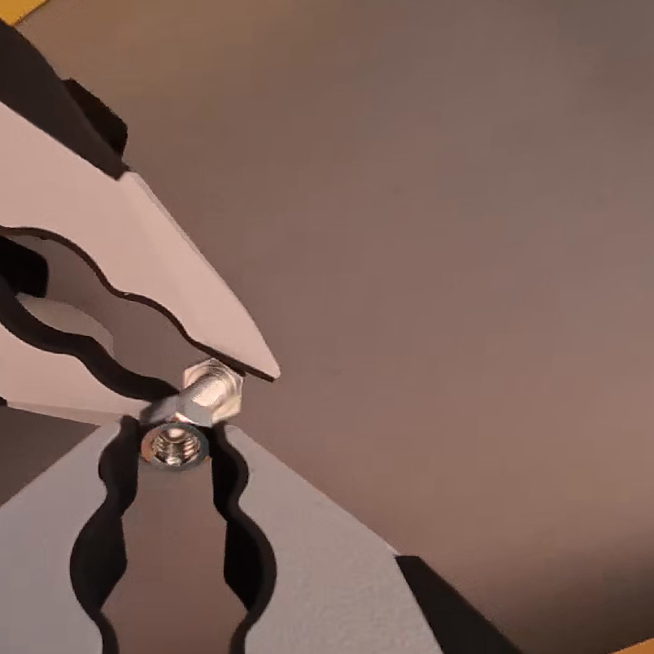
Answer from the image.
Input: checking depth order, the surface at x=149, y=264 or the surface at x=306, y=128 nearer the camera?
Output: surface at x=149, y=264
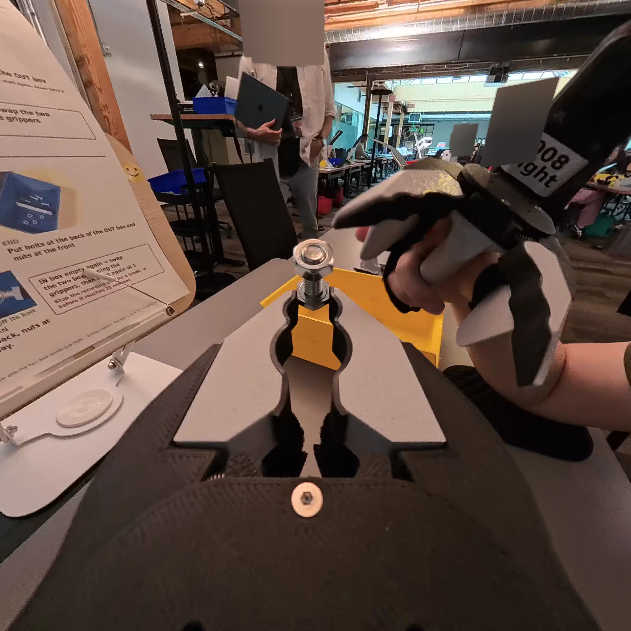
Input: checking depth order, the surface at x=167, y=134 or the surface at x=71, y=223 nearer the camera?
Output: surface at x=71, y=223
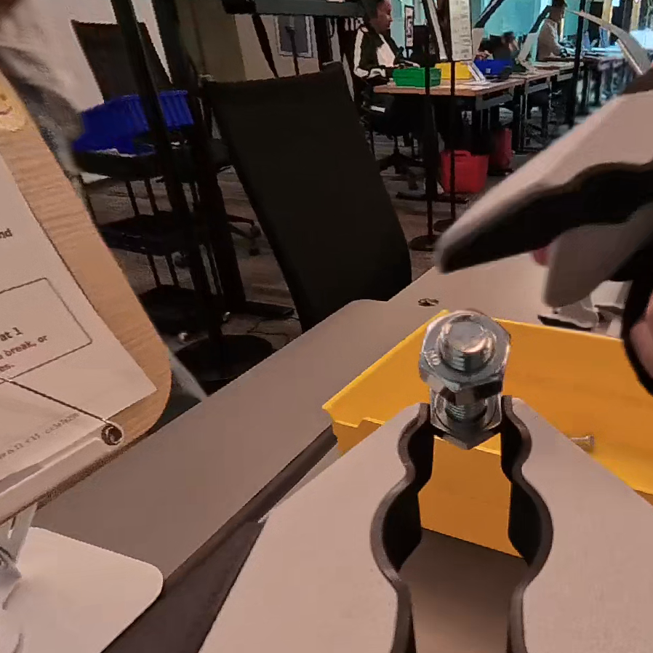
Input: checking depth order, the surface at x=561, y=634 or the surface at x=304, y=457 nearer the camera?
Output: surface at x=561, y=634
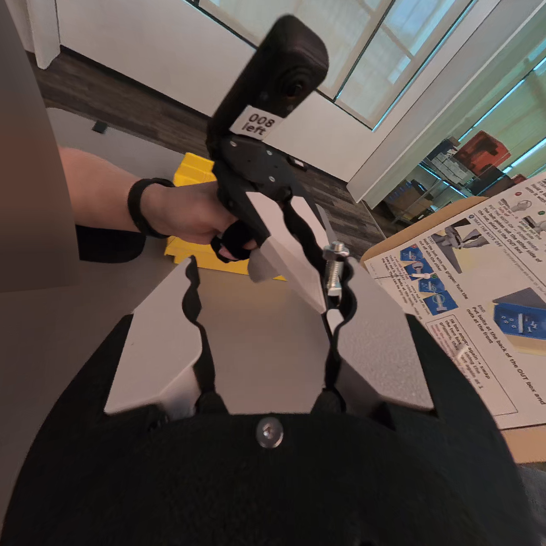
Input: checking depth order, the surface at x=491, y=231 or the surface at x=412, y=37 nearer the camera?
Output: surface at x=491, y=231
